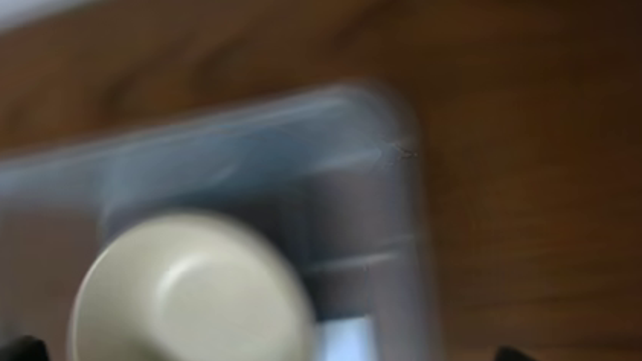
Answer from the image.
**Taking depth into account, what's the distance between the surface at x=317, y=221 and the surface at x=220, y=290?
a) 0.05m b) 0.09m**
b)

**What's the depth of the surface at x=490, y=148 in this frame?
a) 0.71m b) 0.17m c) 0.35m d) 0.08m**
c)

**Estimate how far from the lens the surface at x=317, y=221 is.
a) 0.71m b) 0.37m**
b)

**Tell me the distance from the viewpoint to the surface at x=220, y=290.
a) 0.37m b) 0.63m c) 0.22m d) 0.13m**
a)

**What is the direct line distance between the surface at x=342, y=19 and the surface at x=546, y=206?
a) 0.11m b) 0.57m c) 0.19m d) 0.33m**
c)

